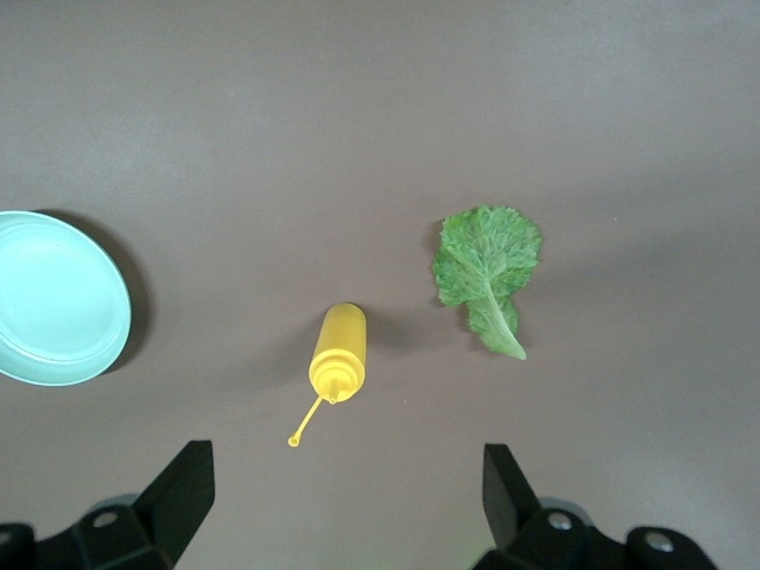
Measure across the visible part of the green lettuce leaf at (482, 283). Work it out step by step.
Physical size ≈ 13.8 cm
Edge pixels: (475, 333), (494, 207)
Size in pixels = √((494 - 475)² + (333 - 207)²) = 127 px
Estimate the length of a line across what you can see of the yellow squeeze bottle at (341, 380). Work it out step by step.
Physical size ≈ 4.8 cm
Edge pixels: (307, 371), (361, 386)
Size in pixels = √((361 - 307)² + (386 - 371)²) = 56 px
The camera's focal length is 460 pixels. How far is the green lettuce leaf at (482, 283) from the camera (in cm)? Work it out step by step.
Distance = focal length · physical size / size in pixels = 460 · 13.8 / 127 = 50.0 cm
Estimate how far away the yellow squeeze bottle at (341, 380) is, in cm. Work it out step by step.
Distance = focal length · physical size / size in pixels = 460 · 4.8 / 56 = 39.4 cm
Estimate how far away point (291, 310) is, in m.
0.522
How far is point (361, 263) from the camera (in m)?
0.507
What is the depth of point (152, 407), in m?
0.557
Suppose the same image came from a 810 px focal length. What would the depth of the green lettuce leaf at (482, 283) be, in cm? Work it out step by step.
Distance = focal length · physical size / size in pixels = 810 · 13.8 / 127 = 88.0 cm
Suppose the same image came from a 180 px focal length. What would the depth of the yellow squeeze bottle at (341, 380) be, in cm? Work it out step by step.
Distance = focal length · physical size / size in pixels = 180 · 4.8 / 56 = 15.4 cm
